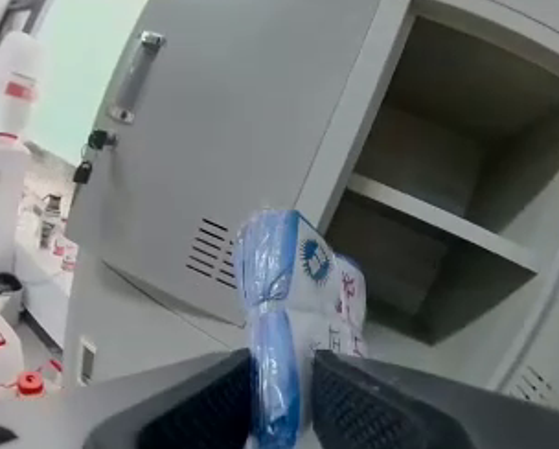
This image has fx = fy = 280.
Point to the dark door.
I can't spot any dark door.

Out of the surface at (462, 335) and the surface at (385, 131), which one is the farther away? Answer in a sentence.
In this photo, of the surface at (462, 335) and the surface at (385, 131), the more distant one is the surface at (385, 131).

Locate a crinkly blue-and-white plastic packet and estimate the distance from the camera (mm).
(285, 293), 119 mm

